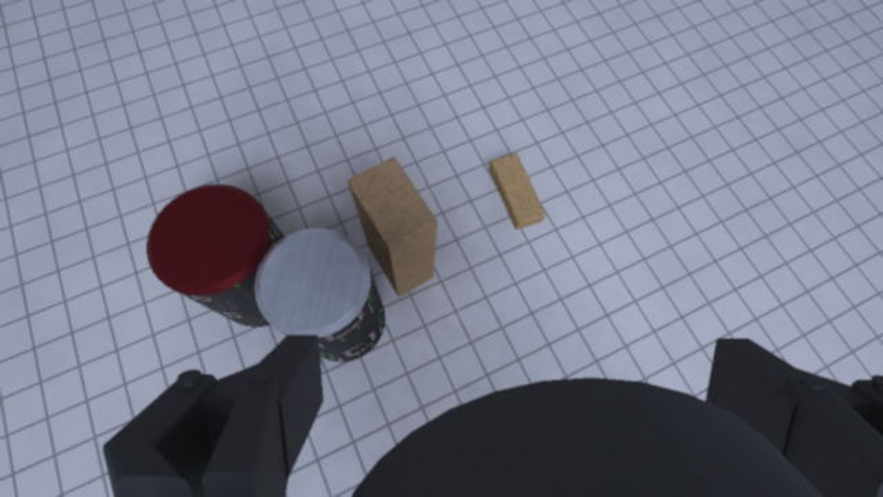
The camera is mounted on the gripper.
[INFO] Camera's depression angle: 70 deg
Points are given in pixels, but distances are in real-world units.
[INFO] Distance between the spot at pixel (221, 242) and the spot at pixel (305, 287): 2.6in
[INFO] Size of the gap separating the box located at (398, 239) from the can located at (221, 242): 2.1in
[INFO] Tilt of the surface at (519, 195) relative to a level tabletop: 0 deg
